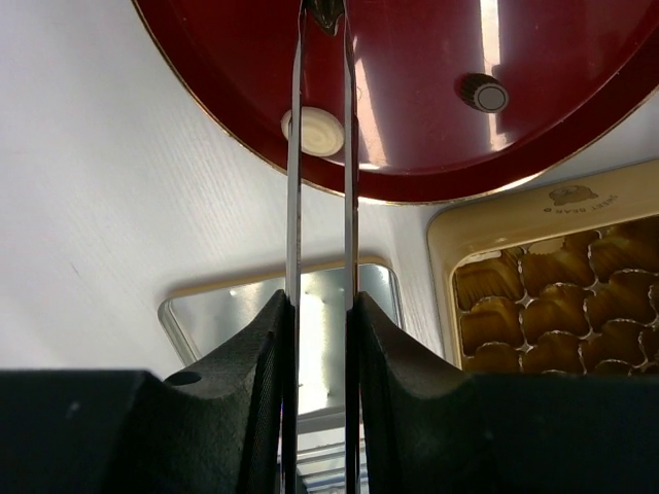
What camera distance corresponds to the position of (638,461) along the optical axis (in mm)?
30

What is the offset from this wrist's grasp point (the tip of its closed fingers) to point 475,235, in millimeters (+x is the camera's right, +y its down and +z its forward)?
(91, -27, 96)

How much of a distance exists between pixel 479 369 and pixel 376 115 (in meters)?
0.210

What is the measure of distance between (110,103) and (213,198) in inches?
3.18

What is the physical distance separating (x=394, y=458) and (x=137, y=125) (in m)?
0.247

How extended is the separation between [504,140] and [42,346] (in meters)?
0.392

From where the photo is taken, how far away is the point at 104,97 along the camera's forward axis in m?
0.235

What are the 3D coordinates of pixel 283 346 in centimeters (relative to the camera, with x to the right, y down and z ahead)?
(-1.2, 2.6, 10.6)

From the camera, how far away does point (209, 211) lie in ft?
0.905

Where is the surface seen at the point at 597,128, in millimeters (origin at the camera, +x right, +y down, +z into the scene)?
(153, -69, 229)

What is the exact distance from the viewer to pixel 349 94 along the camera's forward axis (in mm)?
152

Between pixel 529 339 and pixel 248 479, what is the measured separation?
26.0 centimetres

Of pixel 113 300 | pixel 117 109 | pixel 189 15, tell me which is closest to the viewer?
pixel 189 15

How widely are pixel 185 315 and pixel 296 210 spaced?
217 millimetres

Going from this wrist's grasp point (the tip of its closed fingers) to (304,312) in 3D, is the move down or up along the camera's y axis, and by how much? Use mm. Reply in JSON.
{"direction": "down", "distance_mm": 32}

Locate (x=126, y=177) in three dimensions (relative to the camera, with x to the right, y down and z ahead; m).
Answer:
(-0.133, -0.047, 0.261)

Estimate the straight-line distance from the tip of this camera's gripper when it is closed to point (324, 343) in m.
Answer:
0.203

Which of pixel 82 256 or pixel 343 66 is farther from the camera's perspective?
pixel 82 256

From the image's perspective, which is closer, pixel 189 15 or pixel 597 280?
pixel 189 15

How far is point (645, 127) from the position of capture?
25.3 cm

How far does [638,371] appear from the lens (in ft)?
0.950

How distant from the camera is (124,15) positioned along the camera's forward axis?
0.214 meters

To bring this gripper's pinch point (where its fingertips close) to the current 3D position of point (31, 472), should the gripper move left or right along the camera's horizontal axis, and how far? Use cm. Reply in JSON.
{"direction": "left", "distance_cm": 1.8}

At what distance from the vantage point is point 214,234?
0.935 ft

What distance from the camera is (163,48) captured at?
0.198 m

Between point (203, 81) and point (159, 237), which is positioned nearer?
point (203, 81)

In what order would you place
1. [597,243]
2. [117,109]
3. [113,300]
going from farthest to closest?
1. [113,300]
2. [597,243]
3. [117,109]
